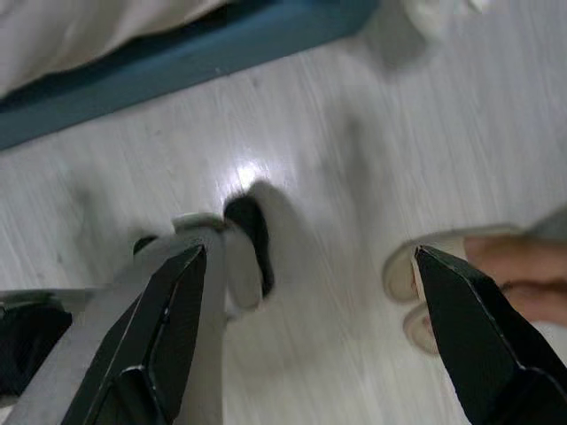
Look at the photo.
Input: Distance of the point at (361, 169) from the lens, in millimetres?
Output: 619 millimetres
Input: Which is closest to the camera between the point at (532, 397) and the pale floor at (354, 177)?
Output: the point at (532, 397)
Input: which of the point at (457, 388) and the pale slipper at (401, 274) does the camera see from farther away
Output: the pale slipper at (401, 274)
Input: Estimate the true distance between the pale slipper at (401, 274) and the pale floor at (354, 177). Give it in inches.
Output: 7.3 inches
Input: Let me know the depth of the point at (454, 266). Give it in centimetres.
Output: 9.4 centimetres
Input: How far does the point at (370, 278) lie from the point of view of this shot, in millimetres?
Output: 645 millimetres
